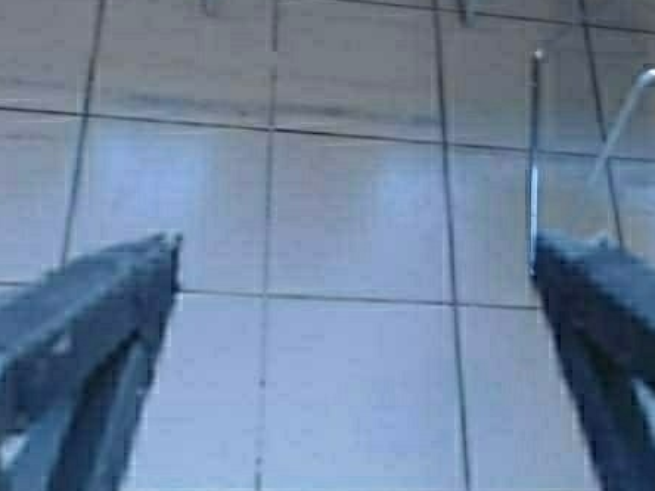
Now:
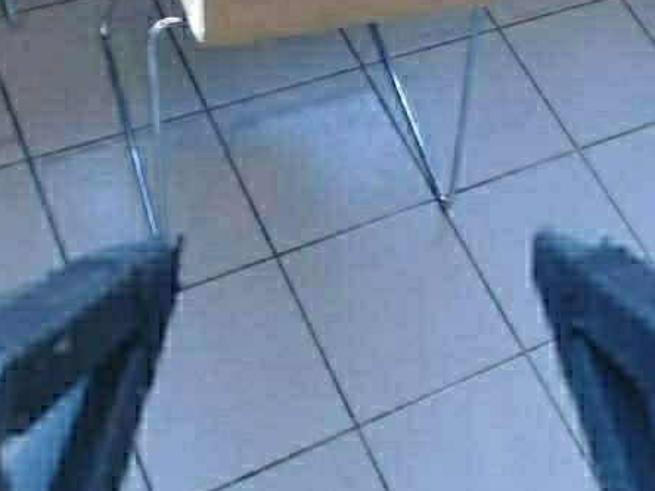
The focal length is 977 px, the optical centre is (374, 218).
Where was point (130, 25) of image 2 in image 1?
[559, 57]
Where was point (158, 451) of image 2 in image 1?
[478, 446]
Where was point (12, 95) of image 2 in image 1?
[445, 83]
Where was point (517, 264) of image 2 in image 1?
out of view
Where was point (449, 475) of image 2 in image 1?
out of view
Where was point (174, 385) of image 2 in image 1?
[508, 393]
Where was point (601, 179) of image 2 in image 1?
out of view
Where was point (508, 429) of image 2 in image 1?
out of view
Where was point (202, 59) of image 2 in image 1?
[617, 109]
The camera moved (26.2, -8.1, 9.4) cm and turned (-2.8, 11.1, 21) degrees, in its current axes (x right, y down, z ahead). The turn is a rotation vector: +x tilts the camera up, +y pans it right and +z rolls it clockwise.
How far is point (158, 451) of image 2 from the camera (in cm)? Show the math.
Same point in image 1: (478, 446)
Lens distortion: small
Without the rotation = (478, 446) rotated by (2.8, -11.1, -21) degrees = (357, 378)
Shift in x = 357 - 158 = 199 px
Pixels from centre = 357 - 374 = -17 px
Depth = (focal length × move right - pixels from centre × move ahead) / shift = (977 × 26.2 - (-17) × 9.4) / 199 = (25597.4 - (-159.8)) / 199 = 25757.2 / 199 = 129.4 cm
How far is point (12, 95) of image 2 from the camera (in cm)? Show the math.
Same point in image 1: (445, 83)
Lens distortion: small
Without the rotation = (445, 83) rotated by (2.8, -11.1, -21) degrees = (196, 51)
Shift in x = 196 - 12 = 184 px
Pixels from centre = 196 - 374 = -178 px
Depth = (focal length × move right - pixels from centre × move ahead) / shift = (977 × 26.2 - (-178) × 9.4) / 184 = (25597.4 - (-1673.2)) / 184 = 27270.6 / 184 = 148.2 cm
